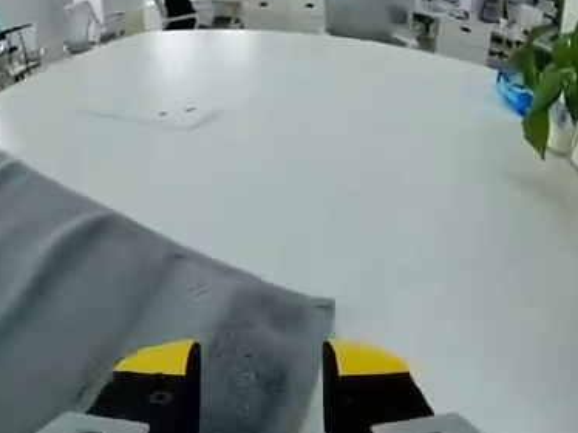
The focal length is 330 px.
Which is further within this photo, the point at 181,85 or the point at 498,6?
the point at 498,6

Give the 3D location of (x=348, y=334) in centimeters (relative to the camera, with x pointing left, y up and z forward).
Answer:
(-3.3, -6.3, 16.5)

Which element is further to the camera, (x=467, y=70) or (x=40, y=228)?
(x=467, y=70)

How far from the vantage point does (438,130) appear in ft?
1.155

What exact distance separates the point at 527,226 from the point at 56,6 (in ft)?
17.608

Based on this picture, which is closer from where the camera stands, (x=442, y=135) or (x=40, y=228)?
(x=40, y=228)

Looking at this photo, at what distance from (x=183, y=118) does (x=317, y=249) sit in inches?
9.77

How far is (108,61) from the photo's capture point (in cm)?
64.2

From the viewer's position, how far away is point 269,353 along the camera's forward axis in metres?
0.156

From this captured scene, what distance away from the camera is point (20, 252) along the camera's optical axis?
18.8cm

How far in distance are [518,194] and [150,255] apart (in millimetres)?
325

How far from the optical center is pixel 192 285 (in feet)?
0.609

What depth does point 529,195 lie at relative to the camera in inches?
10.32

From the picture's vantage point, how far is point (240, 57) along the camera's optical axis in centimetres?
57.1

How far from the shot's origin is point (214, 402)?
0.132 meters

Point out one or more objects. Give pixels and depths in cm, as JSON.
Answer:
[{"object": "white table", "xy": [360, 149], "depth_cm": 31.0}, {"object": "grey towel", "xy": [5, 302], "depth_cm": 15.3}]

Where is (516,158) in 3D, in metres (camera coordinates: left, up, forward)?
(-0.272, 0.063, 0.315)

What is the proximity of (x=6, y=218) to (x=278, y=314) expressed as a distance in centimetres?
25.5
